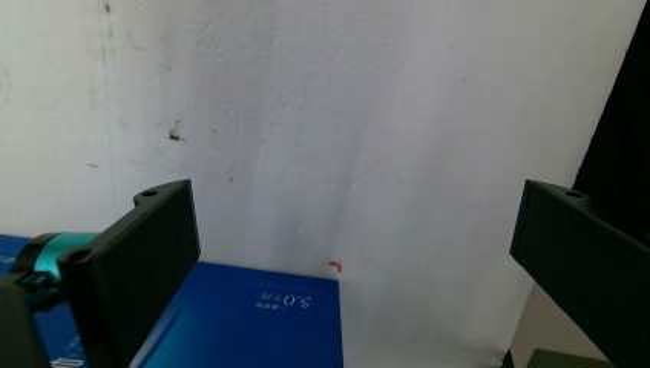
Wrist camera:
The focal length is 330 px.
**How far back from the lens is point [551, 51], in centimetres?**
18.9 centimetres.

**How far back from the lens is point [607, 114], in centimetres?**
20.1 centimetres.

**How far back from the lens is point [175, 72], in centimetres?**
19.1 centimetres.

**How far back from the lens is point [609, 123], in centimetres?**
20.2 centimetres.

**How far back from the lens is point [154, 45], in centimetres?**
18.7 centimetres.

